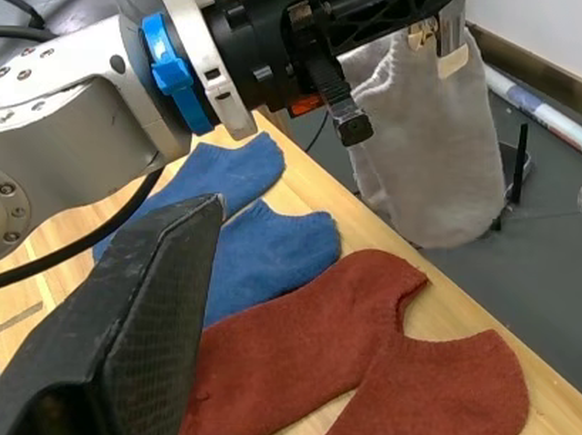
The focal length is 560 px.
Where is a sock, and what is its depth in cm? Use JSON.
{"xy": [288, 356], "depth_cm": 36.7}
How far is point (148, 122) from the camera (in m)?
0.215
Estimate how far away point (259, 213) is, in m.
0.458
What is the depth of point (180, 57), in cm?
21.0
